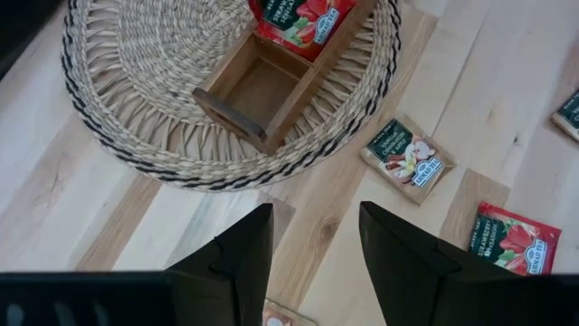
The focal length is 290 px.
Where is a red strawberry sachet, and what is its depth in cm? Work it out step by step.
Location: (513, 240)
Edge pixels: (474, 228), (552, 256)
Size in the image = sqrt((552 - 474)^2 + (256 - 228)^2) = 83 px
True size ≈ 7.2 cm
Depth = focal length * true size / size in the image = 290 * 7.2 / 83 = 25.2 cm
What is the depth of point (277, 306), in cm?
26.7
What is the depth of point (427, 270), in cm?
6.2
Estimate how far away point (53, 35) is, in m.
0.328
